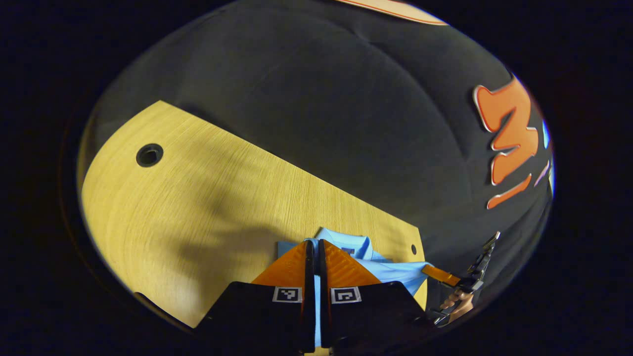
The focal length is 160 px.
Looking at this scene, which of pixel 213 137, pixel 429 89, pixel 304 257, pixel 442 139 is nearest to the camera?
pixel 304 257

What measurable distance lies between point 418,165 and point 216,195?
0.398 metres

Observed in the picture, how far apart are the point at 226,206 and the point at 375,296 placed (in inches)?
9.72

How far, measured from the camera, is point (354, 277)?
0.083 metres

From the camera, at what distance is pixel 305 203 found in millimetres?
331

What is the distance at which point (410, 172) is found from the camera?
0.318 meters

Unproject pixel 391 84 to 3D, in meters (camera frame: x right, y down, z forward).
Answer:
(0.109, -0.162, 0.169)

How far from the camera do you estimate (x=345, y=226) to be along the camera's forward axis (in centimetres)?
36.2

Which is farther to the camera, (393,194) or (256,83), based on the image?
(393,194)

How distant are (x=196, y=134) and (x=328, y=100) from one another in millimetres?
278

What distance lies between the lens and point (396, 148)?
0.270 metres

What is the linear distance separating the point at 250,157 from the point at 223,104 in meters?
0.142

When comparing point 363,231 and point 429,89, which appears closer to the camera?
point 429,89

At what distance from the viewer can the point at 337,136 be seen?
10.61 inches

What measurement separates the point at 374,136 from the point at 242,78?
9.99 inches

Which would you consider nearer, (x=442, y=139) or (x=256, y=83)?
(x=256, y=83)

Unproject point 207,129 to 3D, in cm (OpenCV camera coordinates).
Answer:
(-24.2, -13.2, 27.3)

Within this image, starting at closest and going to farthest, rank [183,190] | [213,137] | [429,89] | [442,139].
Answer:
[429,89]
[183,190]
[442,139]
[213,137]

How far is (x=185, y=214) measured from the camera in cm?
17.2

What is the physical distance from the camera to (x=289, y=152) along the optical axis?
0.320 meters

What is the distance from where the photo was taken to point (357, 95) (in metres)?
0.197

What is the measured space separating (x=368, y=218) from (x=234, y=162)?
1.268 feet

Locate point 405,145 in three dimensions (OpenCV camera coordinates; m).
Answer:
(0.168, -0.080, 0.258)
